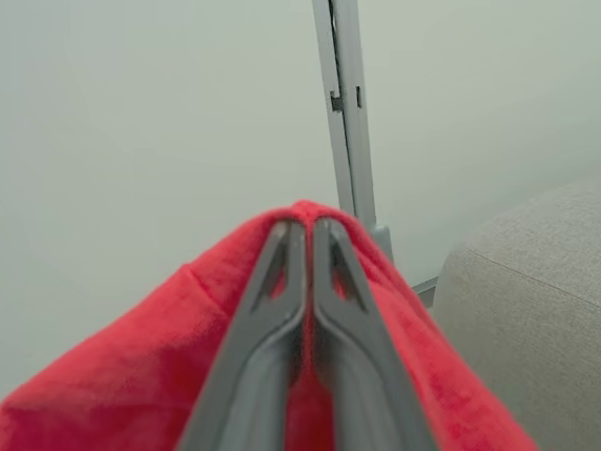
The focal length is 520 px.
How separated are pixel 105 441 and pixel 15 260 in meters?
0.668

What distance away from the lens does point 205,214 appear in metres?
0.798

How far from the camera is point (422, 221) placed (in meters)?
1.024

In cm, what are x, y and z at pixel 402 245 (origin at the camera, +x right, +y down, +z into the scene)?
(20.1, 3.9, 101.6)

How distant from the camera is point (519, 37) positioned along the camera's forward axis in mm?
1008

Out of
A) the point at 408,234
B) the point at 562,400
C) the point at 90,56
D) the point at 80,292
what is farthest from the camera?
the point at 408,234

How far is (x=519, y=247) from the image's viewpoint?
60.3 cm

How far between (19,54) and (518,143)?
36.76 inches

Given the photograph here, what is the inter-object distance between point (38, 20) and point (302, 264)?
67.2 centimetres

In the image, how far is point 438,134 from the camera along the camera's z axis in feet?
3.221

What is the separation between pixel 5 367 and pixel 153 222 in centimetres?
28.4

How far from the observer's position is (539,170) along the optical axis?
1.141 m

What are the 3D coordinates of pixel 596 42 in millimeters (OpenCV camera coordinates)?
(648, -400, 1113)

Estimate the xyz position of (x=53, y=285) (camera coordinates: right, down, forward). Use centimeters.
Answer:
(-34.3, 8.3, 71.2)

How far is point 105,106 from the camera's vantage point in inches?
26.96

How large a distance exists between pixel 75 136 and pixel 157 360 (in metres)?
0.648

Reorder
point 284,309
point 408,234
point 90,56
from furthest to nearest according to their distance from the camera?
point 408,234 > point 90,56 > point 284,309

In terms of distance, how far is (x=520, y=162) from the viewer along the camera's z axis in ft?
3.626

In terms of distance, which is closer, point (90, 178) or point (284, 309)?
point (284, 309)

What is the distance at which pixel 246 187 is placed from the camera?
822mm

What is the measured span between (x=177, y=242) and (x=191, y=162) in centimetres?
12.4

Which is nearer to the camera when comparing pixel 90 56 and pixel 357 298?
pixel 357 298

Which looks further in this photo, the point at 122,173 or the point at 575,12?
the point at 575,12
